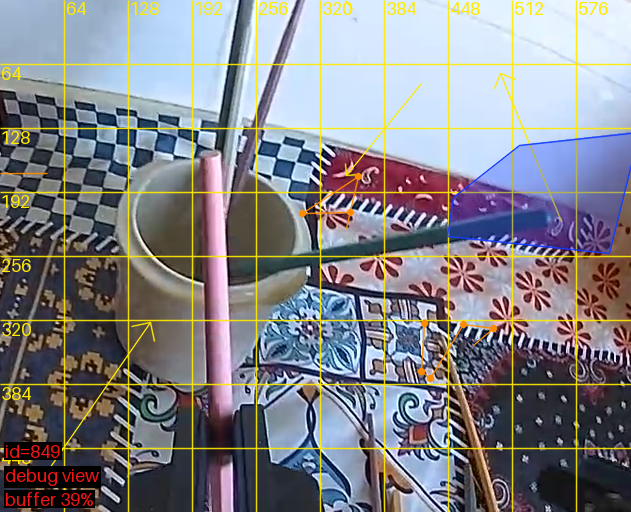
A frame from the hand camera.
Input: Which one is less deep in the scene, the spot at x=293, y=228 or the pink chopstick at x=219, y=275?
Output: pink chopstick at x=219, y=275
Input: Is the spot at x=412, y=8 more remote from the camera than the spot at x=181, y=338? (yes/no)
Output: yes
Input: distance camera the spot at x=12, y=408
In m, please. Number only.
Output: 0.262
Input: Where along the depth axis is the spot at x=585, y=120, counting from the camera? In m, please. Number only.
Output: 0.416
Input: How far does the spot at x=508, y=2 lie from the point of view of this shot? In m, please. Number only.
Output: 0.344
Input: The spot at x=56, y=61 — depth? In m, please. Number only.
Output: 0.360
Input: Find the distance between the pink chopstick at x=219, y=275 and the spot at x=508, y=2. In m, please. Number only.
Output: 0.312
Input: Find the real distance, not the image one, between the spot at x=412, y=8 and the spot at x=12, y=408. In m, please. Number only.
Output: 0.337
